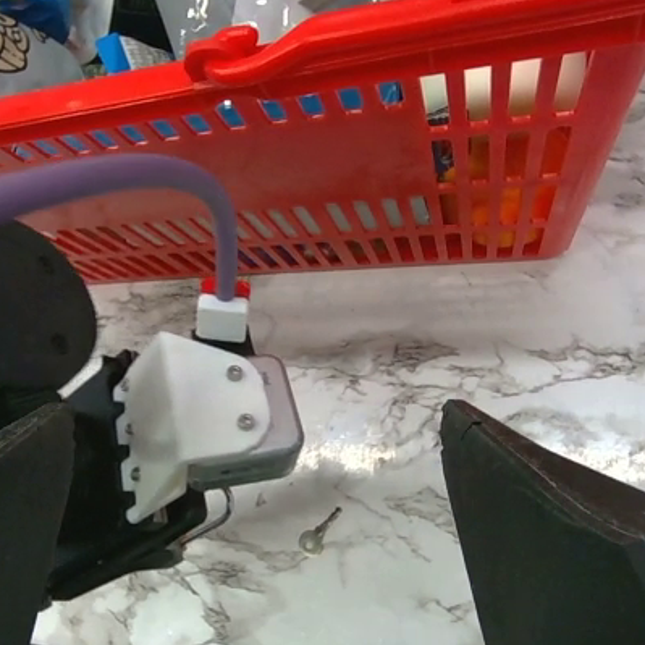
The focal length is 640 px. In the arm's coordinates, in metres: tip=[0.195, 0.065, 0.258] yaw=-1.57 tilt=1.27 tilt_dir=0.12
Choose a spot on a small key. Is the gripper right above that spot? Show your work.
Small key: pixel (311, 542)
Going straight down, the gripper lands at: (422, 515)
Offset right in the image: about -0.068 m
Offset up in the image: about -0.012 m
Image right, in the arm's axes = (cos(yaw), sin(yaw)) = (cos(-1.57), sin(-1.57)) = (0.001, -1.000)
Image up, in the arm's axes = (-sin(yaw), cos(yaw)) = (1.000, 0.001)
Move = offset right * image right + offset up * image up = -0.068 * (0.001, -1.000) + (-0.012) * (1.000, 0.001) = (-0.012, 0.068) m
Target = tip + move = (0.195, 0.065) + (-0.012, 0.068) = (0.183, 0.133) m
Distance to move = sqrt((-0.012)^2 + 0.068^2) = 0.069 m
Lined up (within 0.02 m)? 0.069 >= 0.02, so no
